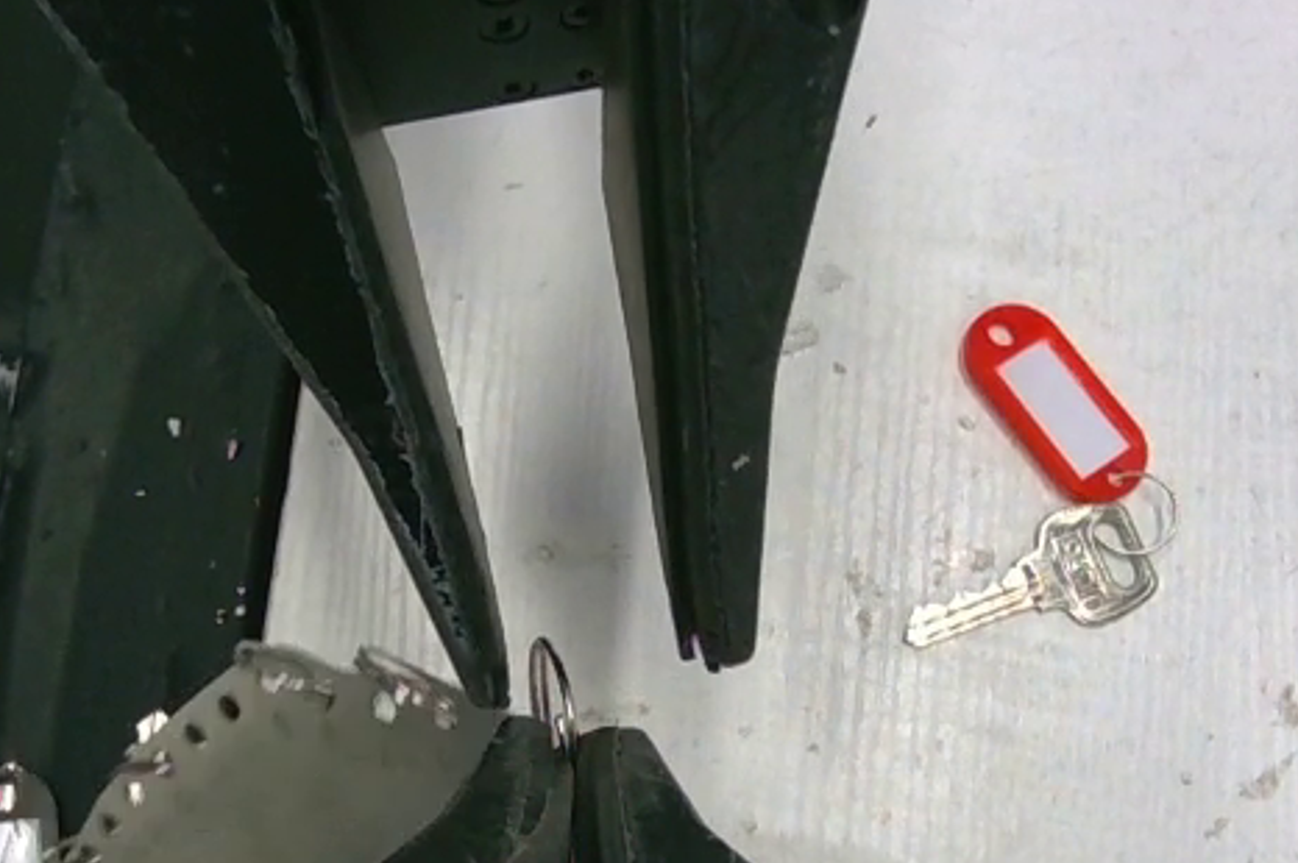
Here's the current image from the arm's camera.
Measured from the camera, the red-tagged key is 26cm away.
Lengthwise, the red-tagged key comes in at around 5cm.
